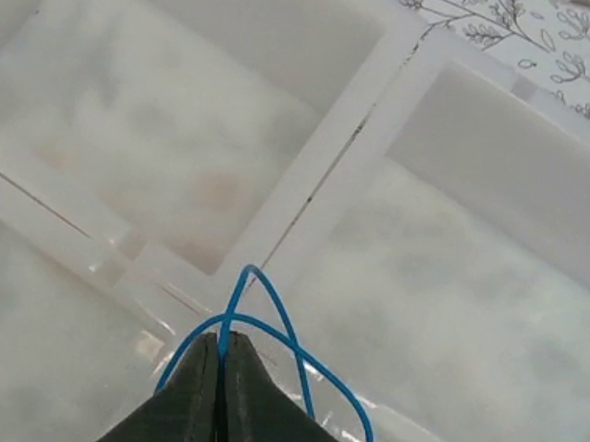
Q1. What lateral offset separates the white plastic compartment tray at pixel [479, 161] from the gripper's fingertips?
A1. 0.095 m to the right

